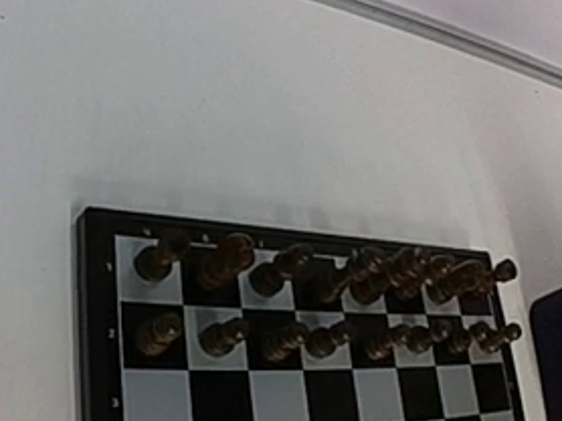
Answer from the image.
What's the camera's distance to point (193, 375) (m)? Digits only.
0.308
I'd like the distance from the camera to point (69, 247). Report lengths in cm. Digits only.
31.8
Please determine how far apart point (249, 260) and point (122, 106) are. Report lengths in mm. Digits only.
122
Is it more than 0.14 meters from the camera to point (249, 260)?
yes
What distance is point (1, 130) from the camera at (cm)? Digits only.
32.4
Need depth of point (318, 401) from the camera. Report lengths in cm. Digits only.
33.9
